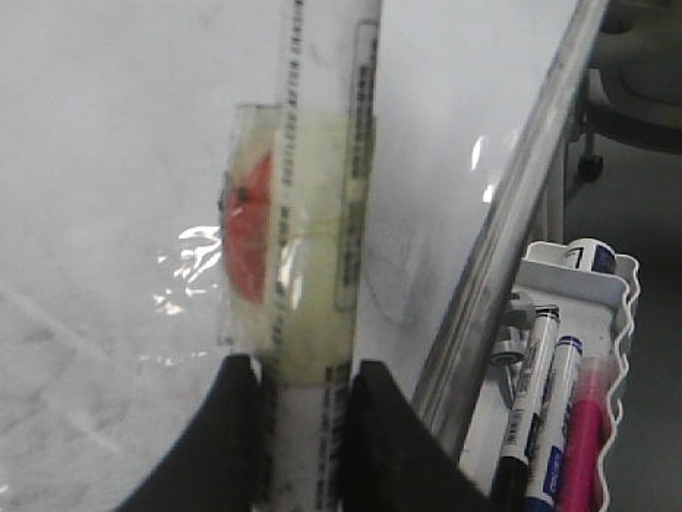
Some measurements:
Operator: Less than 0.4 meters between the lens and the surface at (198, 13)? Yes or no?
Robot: yes
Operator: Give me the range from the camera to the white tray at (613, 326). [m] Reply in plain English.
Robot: The camera sees the white tray at (613, 326) at a depth of 0.479 meters.
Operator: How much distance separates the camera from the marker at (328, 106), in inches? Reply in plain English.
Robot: From the viewpoint of this photo, the marker at (328, 106) is 3.6 inches away.
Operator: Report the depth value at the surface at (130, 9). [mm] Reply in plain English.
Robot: The range from the camera to the surface at (130, 9) is 231 millimeters.
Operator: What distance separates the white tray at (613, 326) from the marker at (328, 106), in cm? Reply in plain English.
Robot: The estimated distance from the marker at (328, 106) to the white tray at (613, 326) is 43.0 centimeters.
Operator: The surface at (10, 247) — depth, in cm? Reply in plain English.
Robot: The depth of the surface at (10, 247) is 17.3 centimeters.
